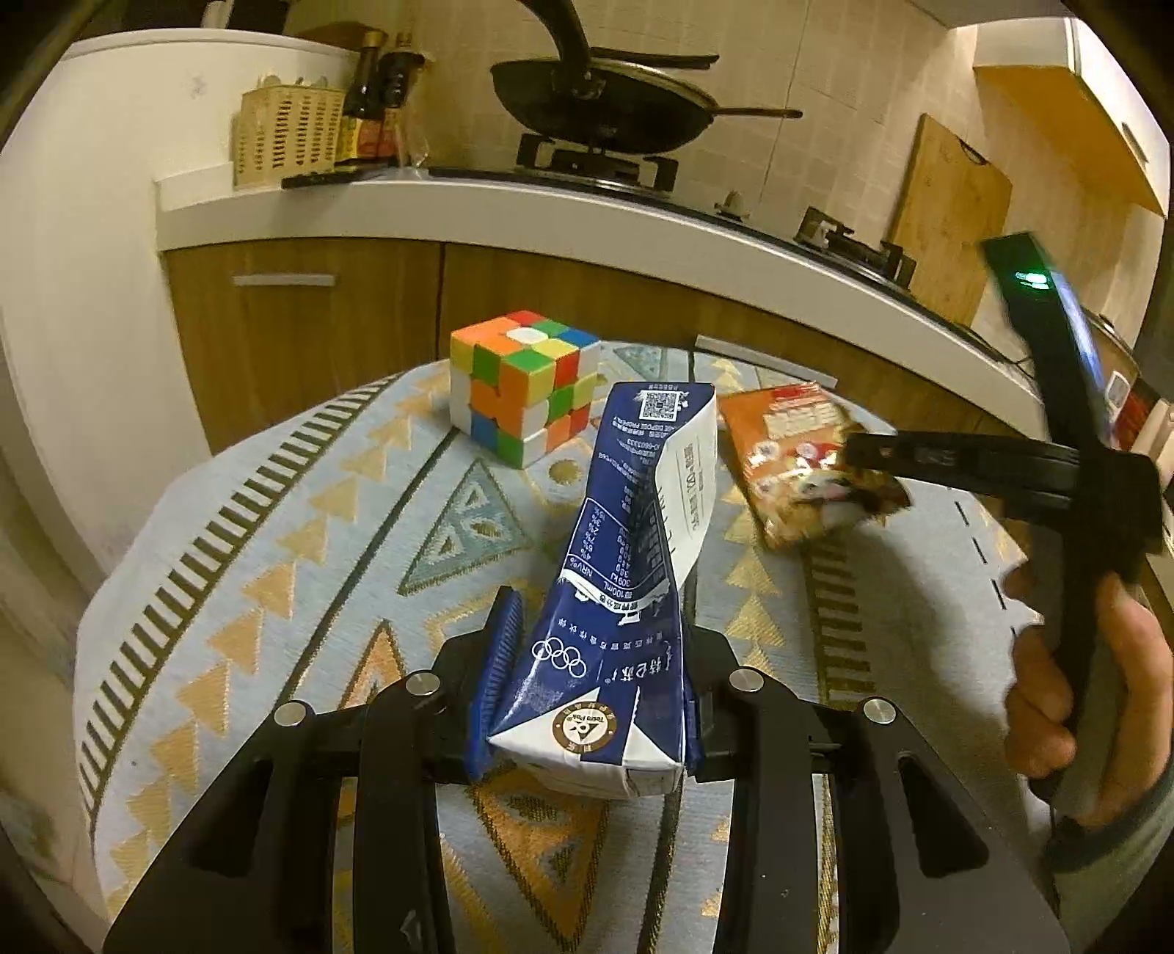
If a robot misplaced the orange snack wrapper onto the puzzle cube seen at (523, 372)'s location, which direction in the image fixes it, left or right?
right
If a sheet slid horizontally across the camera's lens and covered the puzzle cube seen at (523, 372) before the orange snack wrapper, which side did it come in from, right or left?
left
